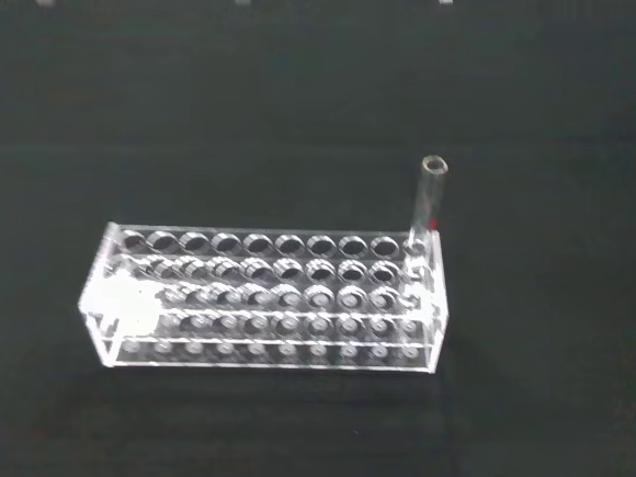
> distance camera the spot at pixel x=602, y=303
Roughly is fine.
Its depth is about 22 inches.
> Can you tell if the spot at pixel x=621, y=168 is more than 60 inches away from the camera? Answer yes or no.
no
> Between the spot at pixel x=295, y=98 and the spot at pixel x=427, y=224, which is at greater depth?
My answer is the spot at pixel x=295, y=98.
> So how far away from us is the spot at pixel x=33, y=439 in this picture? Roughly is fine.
18 inches or so.
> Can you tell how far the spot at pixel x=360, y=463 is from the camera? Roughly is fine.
18 inches, roughly.
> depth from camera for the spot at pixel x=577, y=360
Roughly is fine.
Depth: 20 inches.
